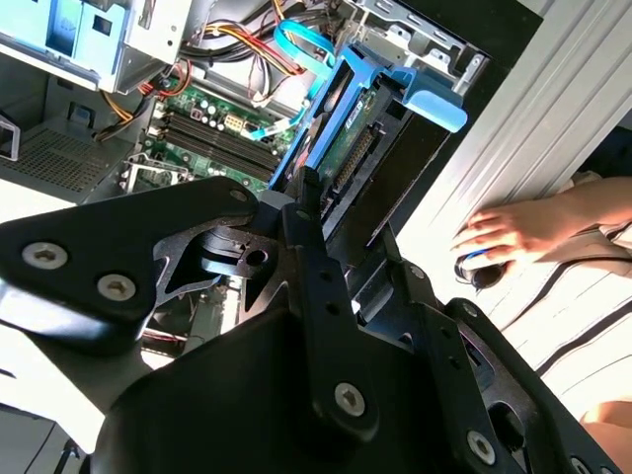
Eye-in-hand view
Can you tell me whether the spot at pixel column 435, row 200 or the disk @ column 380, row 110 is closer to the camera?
The disk @ column 380, row 110 is closer.
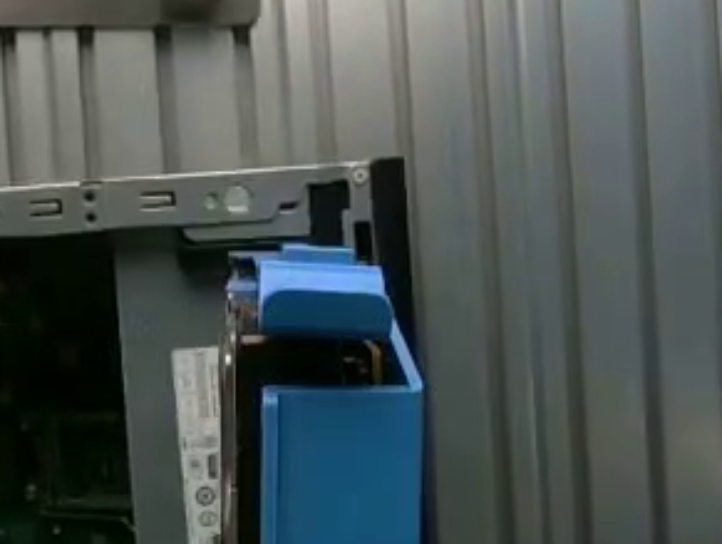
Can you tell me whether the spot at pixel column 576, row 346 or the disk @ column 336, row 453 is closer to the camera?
The disk @ column 336, row 453 is closer.
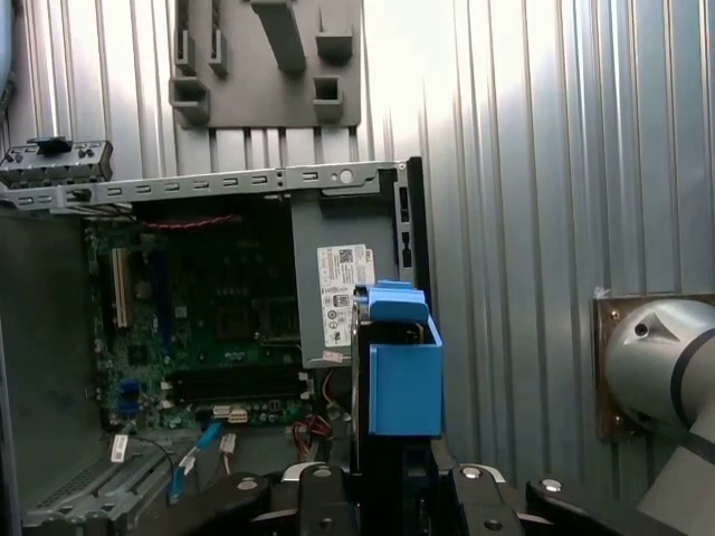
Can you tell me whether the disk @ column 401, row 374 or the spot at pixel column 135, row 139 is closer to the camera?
The disk @ column 401, row 374 is closer.
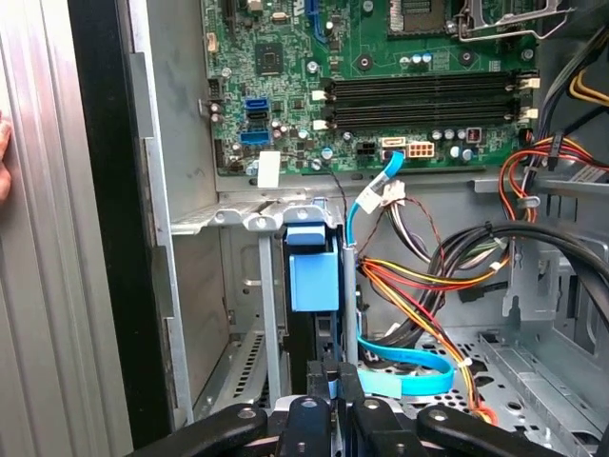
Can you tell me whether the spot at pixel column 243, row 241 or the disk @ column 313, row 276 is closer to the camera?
The disk @ column 313, row 276 is closer.
